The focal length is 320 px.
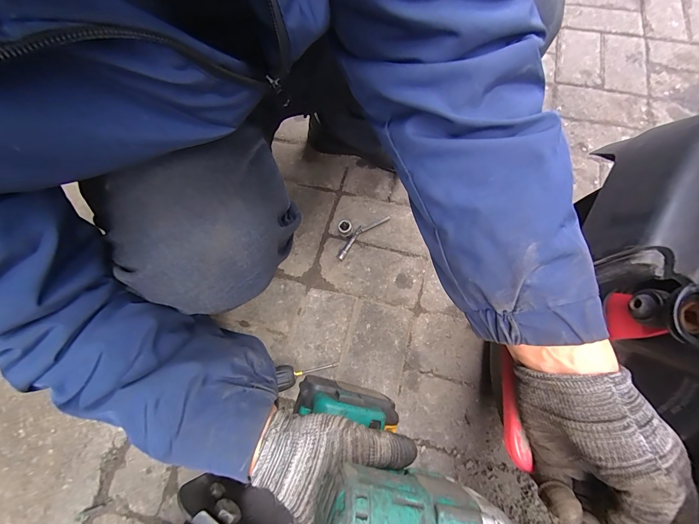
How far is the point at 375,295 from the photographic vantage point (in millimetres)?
571

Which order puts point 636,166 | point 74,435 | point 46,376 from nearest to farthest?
point 46,376, point 636,166, point 74,435

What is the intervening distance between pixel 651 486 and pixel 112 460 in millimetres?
646

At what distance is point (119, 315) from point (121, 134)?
137 mm

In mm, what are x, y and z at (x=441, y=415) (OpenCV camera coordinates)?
(142, 236, 491)

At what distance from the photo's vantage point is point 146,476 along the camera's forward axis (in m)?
0.48

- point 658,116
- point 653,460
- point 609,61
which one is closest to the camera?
point 653,460

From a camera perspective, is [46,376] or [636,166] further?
[636,166]

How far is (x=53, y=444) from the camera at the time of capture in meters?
0.49

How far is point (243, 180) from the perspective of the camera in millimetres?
251

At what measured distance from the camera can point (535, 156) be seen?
19.4 centimetres

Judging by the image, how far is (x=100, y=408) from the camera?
218 millimetres

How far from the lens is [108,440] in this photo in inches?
19.66

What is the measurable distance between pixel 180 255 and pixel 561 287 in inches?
9.85

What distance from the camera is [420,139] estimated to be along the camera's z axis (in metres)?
0.22

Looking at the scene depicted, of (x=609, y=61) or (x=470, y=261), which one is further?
(x=609, y=61)

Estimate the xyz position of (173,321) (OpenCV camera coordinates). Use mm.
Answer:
(-146, 49, 264)

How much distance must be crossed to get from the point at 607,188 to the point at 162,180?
387 mm

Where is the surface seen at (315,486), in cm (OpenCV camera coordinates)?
(-2.2, 14.4, 20.5)

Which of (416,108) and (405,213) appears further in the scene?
(405,213)

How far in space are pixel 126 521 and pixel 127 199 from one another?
1.684 ft

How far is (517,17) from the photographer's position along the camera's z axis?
194 millimetres

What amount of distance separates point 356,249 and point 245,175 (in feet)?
1.19
